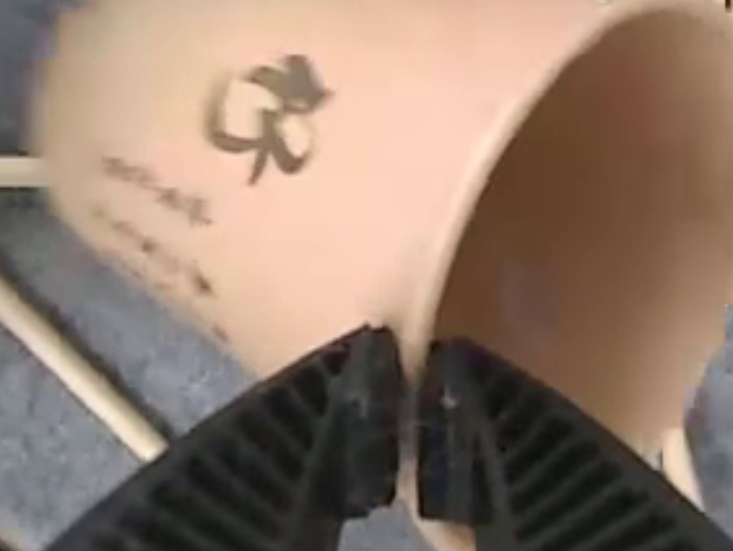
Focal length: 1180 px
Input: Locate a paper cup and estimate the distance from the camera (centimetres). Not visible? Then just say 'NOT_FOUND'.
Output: (349, 183), 15.2 cm
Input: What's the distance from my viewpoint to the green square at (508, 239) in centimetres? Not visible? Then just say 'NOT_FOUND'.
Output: NOT_FOUND
